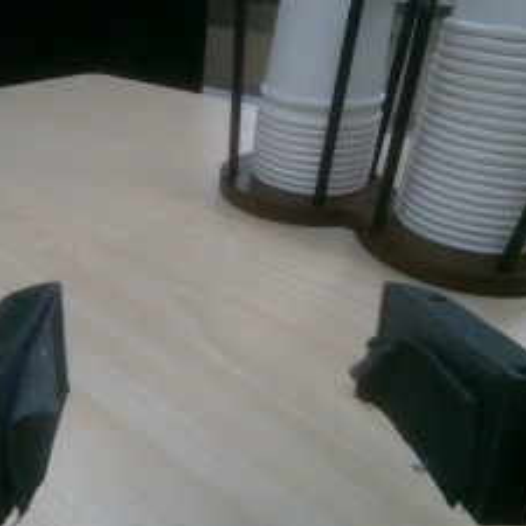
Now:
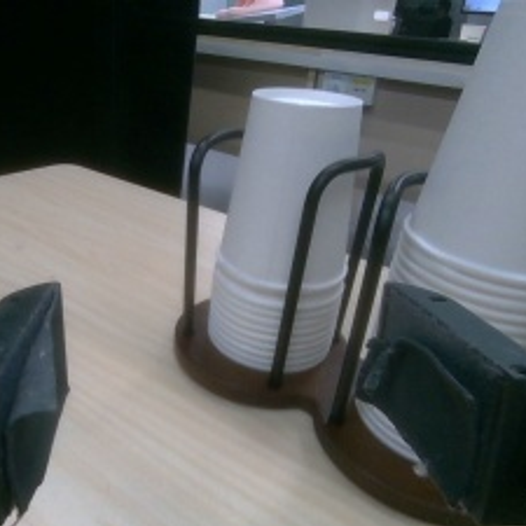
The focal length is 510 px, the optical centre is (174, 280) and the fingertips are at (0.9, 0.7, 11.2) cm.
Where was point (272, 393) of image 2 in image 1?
[316, 208]
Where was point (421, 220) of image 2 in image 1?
[462, 9]
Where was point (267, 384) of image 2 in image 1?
[311, 203]
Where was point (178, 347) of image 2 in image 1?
[225, 183]
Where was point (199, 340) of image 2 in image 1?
[244, 177]
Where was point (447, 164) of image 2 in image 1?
out of view
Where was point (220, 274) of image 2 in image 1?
[266, 105]
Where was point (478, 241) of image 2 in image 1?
[517, 4]
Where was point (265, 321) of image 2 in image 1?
[309, 141]
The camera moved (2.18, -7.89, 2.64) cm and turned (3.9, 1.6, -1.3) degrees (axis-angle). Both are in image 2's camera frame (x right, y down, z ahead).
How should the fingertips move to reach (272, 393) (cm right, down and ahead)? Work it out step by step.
In image 1: (316, 208)
Lens distortion: small
Corrected for the turn = (316, 208) rotated by (-3.9, -1.6, 1.3) degrees = (301, 247)
Shift in y = 247 − 393 = -146 px
Pixels from centre = 247 − 280 = -33 px
Depth = (focal length × move down − pixels from centre × move ahead) ÷ shift = (510 × (-7.89) − (-33) × 2.64) ÷ (-146) = (-4023.9 − (-87.12)) ÷ (-146) = -3936.78 ÷ (-146) = 27.0 cm
Right of the camera = (x − centre x) × depth ÷ focal length = (272 − 174) × 27.0 ÷ 510 = 5.2 cm
Down from the camera = (y − centre y) × depth ÷ focal length = (393 − 280) × 27.0 ÷ 510 = 6.0 cm
From the fingertips = (right, down, depth) − fingertips = (5.2, 6.0, 27.0) − (0.9, 0.7, 11.2) = (4.3, 5.3, 15.8) cm
Would closing now pinch that exact spot? no
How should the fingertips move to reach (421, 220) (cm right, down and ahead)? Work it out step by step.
In image 1: (462, 9)
Lens distortion: small
Corrected for the turn = (462, 9) rotated by (-3.9, -1.6, 1.3) degrees = (440, 62)
Shift in y = 62 − 220 = -158 px
Pixels from centre = 62 − 280 = -218 px
Depth = (focal length × move down − pixels from centre × move ahead) ÷ shift = (510 × (-7.89) − (-218) × 2.64) ÷ (-158) = (-4023.9 − (-575.52)) ÷ (-158) = -3448.38 ÷ (-158) = 21.8 cm
Right of the camera = (x − centre x) × depth ÷ focal length = (421 − 174) × 21.8 ÷ 510 = 10.6 cm
Down from the camera = (y − centre y) × depth ÷ focal length = (220 − 280) × 21.8 ÷ 510 = -2.6 cm
From the fingertips = (right, down, depth) − fingertips = (10.6, -2.6, 21.8) − (0.9, 0.7, 11.2) = (9.7, -3.3, 10.6) cm
Would closing now pinch that exact spot? no
